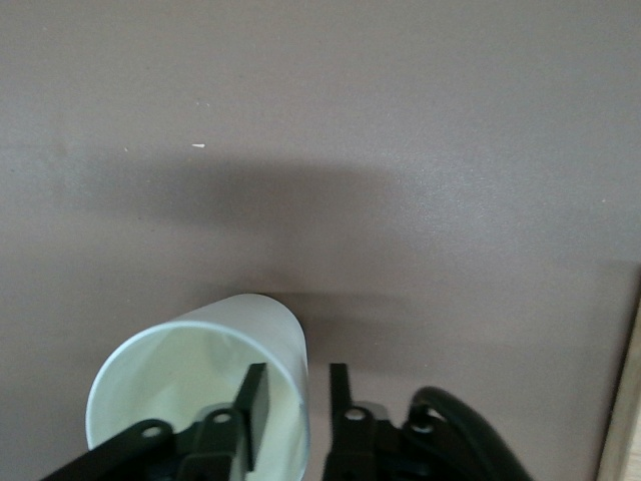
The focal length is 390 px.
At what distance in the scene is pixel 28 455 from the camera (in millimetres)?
226

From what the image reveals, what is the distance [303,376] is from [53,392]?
0.166 m

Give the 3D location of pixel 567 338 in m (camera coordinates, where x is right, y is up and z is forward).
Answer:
(0.123, -0.048, 0.194)

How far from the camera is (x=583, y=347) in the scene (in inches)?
7.62

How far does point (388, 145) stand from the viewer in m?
0.189

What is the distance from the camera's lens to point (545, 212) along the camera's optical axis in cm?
18.7

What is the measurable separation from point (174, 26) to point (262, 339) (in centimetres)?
15.9

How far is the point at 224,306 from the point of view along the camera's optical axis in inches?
6.60

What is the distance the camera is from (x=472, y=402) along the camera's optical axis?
20.1 centimetres

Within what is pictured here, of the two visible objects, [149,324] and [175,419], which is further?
[149,324]

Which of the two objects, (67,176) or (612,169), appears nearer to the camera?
(612,169)

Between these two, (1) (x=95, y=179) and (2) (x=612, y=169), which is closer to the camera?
(2) (x=612, y=169)

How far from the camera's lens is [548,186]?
0.608 ft

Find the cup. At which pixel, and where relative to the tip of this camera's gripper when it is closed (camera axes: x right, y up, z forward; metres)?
(169, 370), offset (-0.060, 0.001, 0.014)

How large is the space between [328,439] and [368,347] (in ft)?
0.189

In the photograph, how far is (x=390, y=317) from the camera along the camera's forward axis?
0.654ft

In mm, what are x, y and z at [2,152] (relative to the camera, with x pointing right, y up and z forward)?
(-170, 47, 204)

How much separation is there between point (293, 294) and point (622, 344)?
0.167 m
